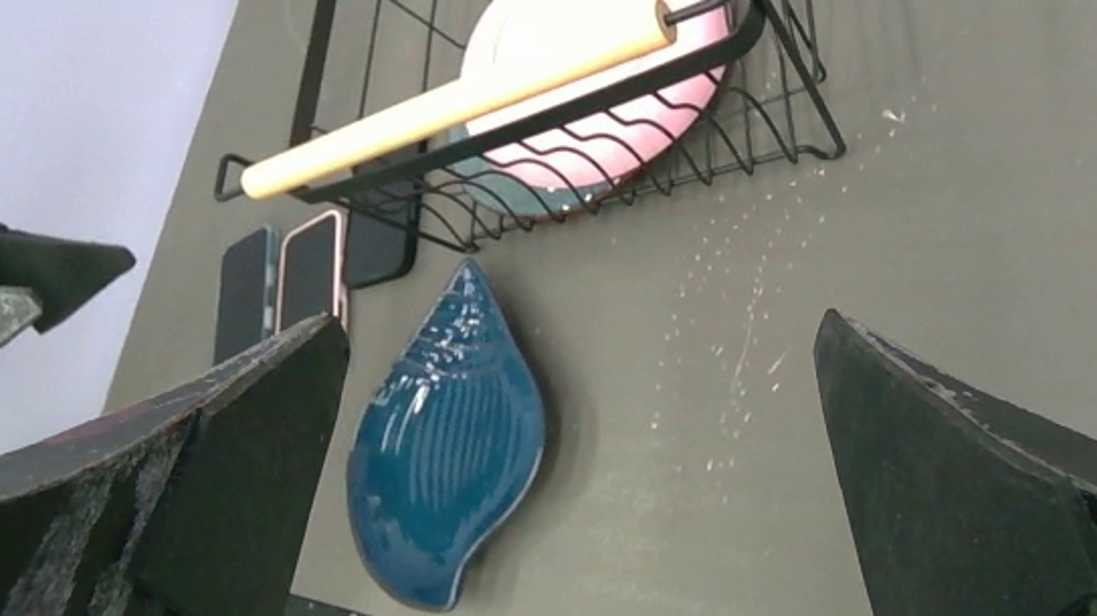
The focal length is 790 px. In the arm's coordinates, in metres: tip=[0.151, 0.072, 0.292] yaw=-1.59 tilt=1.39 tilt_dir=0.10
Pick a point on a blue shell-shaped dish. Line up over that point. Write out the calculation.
Blue shell-shaped dish: pixel (445, 459)
Spot straight below the gripper: (922, 510)
Offset right in the image ≈ -0.280 m
Offset up in the image ≈ 0.049 m
Image right, in the arm's axes = (cos(yaw), sin(yaw)) = (cos(-1.59), sin(-1.59)) = (-0.019, -1.000)
Image up, in the arm's axes = (-sin(yaw), cos(yaw)) = (1.000, -0.019)
Move = offset right · image right + offset up · image up = -0.280 · (-0.019, -1.000) + 0.049 · (1.000, -0.019) = (0.054, 0.279) m
Goal = tip + move = (0.151, 0.072) + (0.054, 0.279) = (0.205, 0.351) m
Distance to move = √(0.054² + 0.279²) = 0.284 m
Lined up before moving (within 0.02 m)? 0.284 ≥ 0.02, so no
